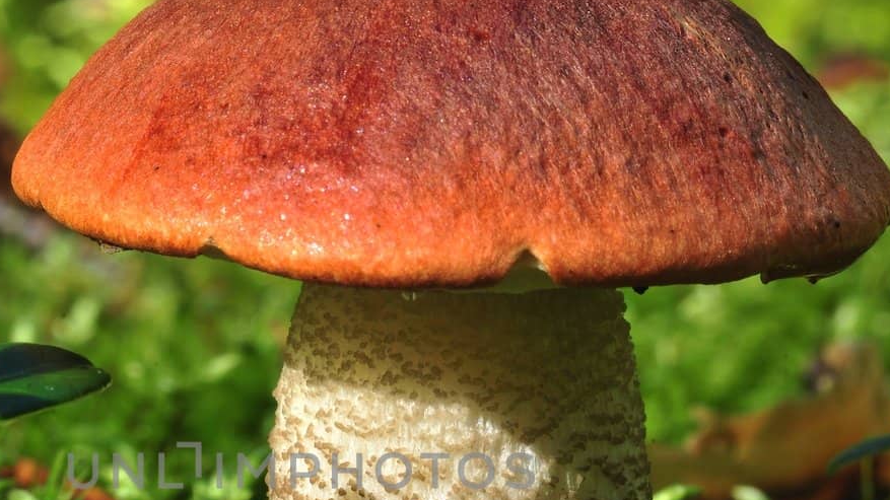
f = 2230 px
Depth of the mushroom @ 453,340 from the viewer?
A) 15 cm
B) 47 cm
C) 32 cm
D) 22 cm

D

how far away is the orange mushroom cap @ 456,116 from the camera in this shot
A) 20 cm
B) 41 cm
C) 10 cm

A

